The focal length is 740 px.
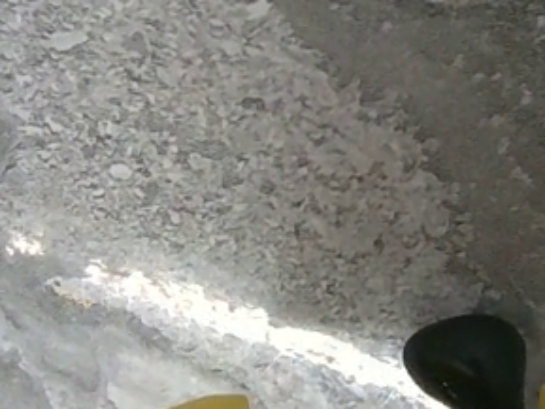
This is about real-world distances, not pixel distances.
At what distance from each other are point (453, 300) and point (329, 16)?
0.143ft

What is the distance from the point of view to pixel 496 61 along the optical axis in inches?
3.61

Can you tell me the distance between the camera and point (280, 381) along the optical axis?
11.8cm

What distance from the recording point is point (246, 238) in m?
0.112

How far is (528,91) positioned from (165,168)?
0.054m

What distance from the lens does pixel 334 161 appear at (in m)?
0.103

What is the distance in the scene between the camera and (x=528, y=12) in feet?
0.290

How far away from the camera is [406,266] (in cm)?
10.5

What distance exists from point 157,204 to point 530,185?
0.055 metres

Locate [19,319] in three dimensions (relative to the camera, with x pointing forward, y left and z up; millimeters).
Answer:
(130, 41, -19)

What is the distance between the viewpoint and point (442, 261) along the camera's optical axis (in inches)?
4.05

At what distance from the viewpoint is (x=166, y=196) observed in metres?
0.114

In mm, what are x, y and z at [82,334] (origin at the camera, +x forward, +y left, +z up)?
(127, 30, -21)

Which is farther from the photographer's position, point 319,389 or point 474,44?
point 319,389

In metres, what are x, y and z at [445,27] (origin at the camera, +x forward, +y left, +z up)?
(0.092, -0.022, 0.023)

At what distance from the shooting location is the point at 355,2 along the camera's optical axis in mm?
95

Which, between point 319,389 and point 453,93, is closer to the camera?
point 453,93

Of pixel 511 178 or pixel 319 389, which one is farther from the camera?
pixel 319 389

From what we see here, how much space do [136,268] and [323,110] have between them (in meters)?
0.040

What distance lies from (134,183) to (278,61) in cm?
3.0

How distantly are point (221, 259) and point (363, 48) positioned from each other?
0.127 feet
